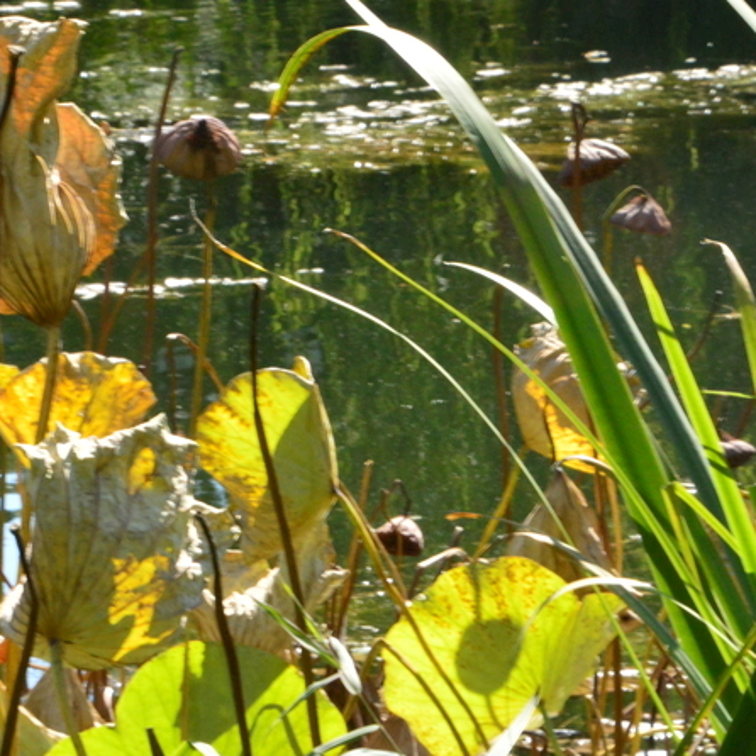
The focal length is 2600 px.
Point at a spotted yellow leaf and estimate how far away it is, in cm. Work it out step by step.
Location: (490, 651)
Edges: (389, 709), (605, 592)
Apparent span = sqrt((605 - 389)**2 + (709 - 592)**2) = 246 px
Physical span ~ 25.8 cm
Distance from the camera = focal length * physical span / apparent span = 2600 * 25.8 / 246 = 272.7 cm
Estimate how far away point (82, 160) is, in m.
2.838
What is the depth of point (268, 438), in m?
3.007
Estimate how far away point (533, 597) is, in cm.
270.8
